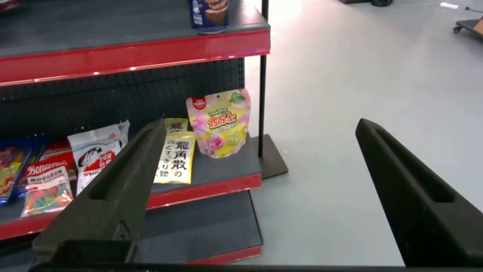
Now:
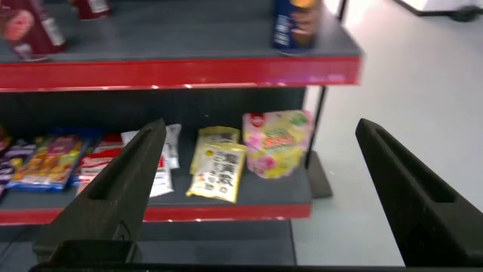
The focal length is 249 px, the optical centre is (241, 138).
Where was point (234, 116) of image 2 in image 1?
[181, 107]
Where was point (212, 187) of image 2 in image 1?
[167, 173]
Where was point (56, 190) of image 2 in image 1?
[1, 203]
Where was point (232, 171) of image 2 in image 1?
[184, 156]
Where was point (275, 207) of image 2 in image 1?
[228, 181]
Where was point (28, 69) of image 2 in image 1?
out of view
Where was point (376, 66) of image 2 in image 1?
[313, 50]
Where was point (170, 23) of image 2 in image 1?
[98, 16]
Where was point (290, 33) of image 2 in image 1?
[203, 13]
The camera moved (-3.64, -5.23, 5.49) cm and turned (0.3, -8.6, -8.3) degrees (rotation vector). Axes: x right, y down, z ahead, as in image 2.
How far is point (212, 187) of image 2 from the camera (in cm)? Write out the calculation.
Same point in image 1: (167, 173)
Lens distortion: small
Corrected for the turn = (167, 173) rotated by (-0.3, 8.6, 8.3) degrees = (202, 165)
Parallax in y = 165 − 187 = -22 px
Pixels from centre = 165 − 138 = 27 px
Depth = (focal length × move down − pixels from centre × move ahead) / parallax = (249 × (-5.23) − 27 × 5.49) / (-22) = (-1302.27 − 148.23) / (-22) = -1450.5 / (-22) = 65.9 cm
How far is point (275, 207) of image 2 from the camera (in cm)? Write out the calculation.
Same point in image 1: (228, 181)
Lens distortion: small
Corrected for the turn = (228, 181) rotated by (-0.3, 8.6, 8.3) degrees = (259, 183)
Parallax in y = 183 − 207 = -24 px
Pixels from centre = 183 − 138 = 45 px
Depth = (focal length × move down − pixels from centre × move ahead) / parallax = (249 × (-5.23) − 45 × 5.49) / (-24) = (-1302.27 − 247.05) / (-24) = -1549.32 / (-24) = 64.6 cm
